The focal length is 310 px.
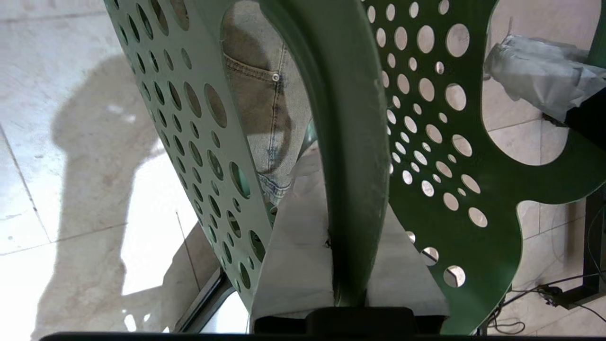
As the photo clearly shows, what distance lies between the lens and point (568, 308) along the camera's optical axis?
2.477 feet

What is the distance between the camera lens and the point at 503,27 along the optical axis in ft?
2.70

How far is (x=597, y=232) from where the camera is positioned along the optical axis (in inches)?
30.38

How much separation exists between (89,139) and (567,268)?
1215 millimetres

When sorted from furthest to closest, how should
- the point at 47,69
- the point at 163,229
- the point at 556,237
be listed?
1. the point at 556,237
2. the point at 163,229
3. the point at 47,69

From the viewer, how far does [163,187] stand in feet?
1.94

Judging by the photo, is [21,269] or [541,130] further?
[541,130]

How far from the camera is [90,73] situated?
1.674ft

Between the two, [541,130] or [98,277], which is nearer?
[98,277]

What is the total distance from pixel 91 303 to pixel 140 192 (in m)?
0.23

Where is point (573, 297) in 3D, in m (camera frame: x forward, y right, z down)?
(0.773, 0.695, 0.311)

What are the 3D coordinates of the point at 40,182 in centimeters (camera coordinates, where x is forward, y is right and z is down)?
(51.4, -44.4, 1.1)

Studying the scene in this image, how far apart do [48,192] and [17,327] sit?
0.25 m

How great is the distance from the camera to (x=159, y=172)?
58.3 cm

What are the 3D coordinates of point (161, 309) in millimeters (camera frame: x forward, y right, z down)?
(628, -291, 276)

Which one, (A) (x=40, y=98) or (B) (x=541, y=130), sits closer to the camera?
(A) (x=40, y=98)

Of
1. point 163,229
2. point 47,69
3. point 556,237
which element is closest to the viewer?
point 47,69

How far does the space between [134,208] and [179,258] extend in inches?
5.27

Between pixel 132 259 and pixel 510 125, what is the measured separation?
3.400ft

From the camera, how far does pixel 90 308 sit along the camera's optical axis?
581 mm

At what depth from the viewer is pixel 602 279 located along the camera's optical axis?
0.78 metres

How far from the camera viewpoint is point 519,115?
2.873 feet

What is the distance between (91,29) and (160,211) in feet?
1.09
